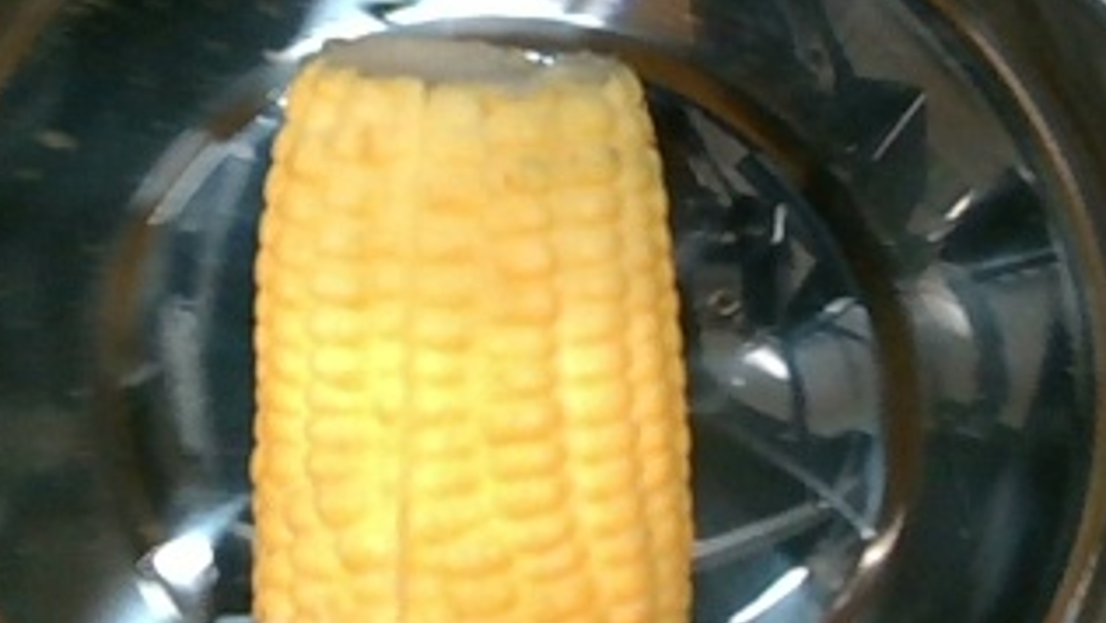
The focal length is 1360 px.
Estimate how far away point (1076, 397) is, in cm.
20.1
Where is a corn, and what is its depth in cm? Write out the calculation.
Position in the image: (463, 519)
Endpoints: (254, 544), (695, 538)
Size in the image = √((695 - 254)² + (544 - 538)²) = 441 px
Real size ≈ 4.6 cm
Depth = focal length · real size / size in the image = 1360 · 4.6 / 441 = 14.2 cm
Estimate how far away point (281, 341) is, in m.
0.135
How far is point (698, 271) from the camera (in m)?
0.214
